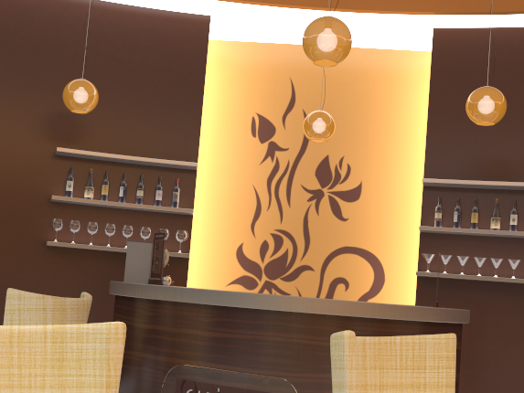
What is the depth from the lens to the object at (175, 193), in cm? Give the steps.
Edges: (177, 178), (174, 208)
Actual size across the line of sight ≈ 28.9 cm
Size in the image = √((177 − 174)² + (208 − 178)²) = 30 px
Focal length ≈ 810 px
Distance = focal length × actual size / size in the image = 810 × 28.9 / 30 = 780.3 cm
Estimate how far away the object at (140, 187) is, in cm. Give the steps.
Edges: (141, 174), (139, 204)
Actual size across the line of sight ≈ 28.4 cm
Size in the image = √((141 − 139)² + (204 − 174)²) = 30 px
Distance = focal length × actual size / size in the image = 810 × 28.4 / 30 = 766.8 cm
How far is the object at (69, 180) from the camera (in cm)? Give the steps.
Edges: (71, 167), (68, 197)
Actual size across the line of sight ≈ 28.5 cm
Size in the image = √((71 − 68)² + (197 − 167)²) = 30 px
Distance = focal length × actual size / size in the image = 810 × 28.5 / 30 = 769.5 cm
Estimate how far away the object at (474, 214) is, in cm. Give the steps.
Edges: (475, 199), (473, 229)
Actual size across the line of sight ≈ 28.0 cm
Size in the image = √((475 − 473)² + (229 − 199)²) = 30 px
Distance = focal length × actual size / size in the image = 810 × 28.0 / 30 = 756.0 cm
